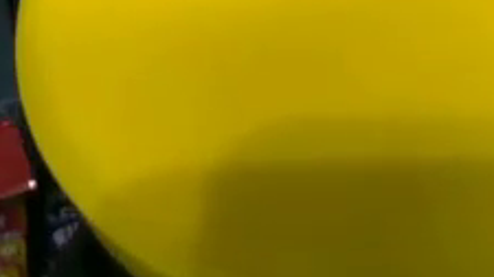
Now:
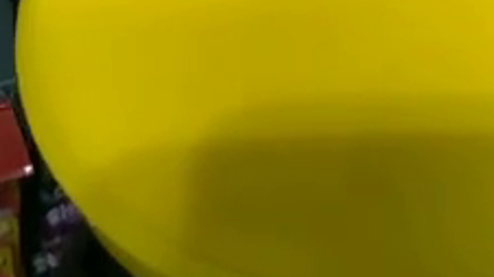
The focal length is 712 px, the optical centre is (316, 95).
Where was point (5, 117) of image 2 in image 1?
[9, 135]
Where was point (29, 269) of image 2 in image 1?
out of view
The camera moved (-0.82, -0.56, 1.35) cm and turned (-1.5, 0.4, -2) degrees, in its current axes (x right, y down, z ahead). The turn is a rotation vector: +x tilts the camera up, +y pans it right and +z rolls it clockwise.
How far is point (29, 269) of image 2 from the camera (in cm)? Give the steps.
Match in image 1: out of view, so can't triangulate
Depth by eye ≈ 69.8 cm
